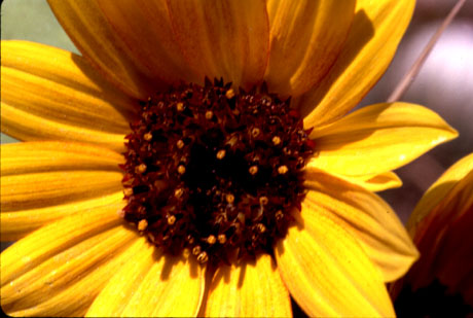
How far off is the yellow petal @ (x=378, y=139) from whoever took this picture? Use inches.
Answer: 5.4 inches
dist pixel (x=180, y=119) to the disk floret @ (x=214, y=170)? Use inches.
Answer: 0.4 inches
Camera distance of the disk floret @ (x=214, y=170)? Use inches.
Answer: 5.9 inches
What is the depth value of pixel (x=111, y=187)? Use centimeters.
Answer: 15.4 centimeters
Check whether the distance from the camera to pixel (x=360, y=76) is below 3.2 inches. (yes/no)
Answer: no
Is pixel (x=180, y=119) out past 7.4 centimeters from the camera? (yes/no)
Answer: yes
